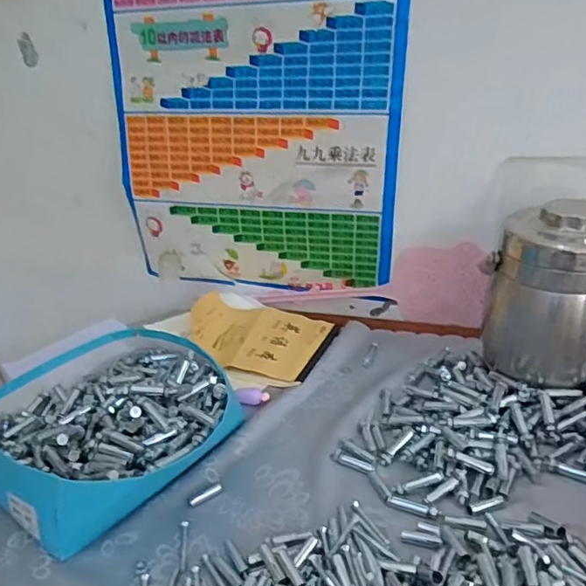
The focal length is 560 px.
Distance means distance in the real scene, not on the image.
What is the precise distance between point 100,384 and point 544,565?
50.8cm

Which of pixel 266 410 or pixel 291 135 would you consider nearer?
pixel 266 410

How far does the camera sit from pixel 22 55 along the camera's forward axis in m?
0.968

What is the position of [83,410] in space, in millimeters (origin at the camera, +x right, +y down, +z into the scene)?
(-251, 140, 641)

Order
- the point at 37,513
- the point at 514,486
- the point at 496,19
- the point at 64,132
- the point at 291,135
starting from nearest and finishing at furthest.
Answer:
1. the point at 37,513
2. the point at 514,486
3. the point at 496,19
4. the point at 291,135
5. the point at 64,132

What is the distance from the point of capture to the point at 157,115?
91.4 cm

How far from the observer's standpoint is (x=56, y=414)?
63.9cm

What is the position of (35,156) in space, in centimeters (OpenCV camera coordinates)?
(-53.2, -28.0, 113.6)

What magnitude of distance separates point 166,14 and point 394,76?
354 mm

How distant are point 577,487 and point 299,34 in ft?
2.203

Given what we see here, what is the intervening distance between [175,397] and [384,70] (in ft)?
1.721

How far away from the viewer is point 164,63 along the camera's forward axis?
0.884 meters

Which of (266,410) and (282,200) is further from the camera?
(282,200)

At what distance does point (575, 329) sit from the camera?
0.687 meters

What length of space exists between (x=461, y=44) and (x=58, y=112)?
2.322ft

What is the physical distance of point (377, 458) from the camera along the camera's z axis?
2.094 feet

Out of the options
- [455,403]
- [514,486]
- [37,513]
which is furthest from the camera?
[455,403]

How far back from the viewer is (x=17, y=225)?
1.199m

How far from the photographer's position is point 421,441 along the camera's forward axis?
646 mm

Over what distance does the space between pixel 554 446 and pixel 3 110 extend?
1.107 metres

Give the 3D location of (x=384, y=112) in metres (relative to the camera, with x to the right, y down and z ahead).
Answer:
(0.127, -0.252, 0.813)

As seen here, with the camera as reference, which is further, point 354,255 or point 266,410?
point 354,255

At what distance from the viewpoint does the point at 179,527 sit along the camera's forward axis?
55.7cm
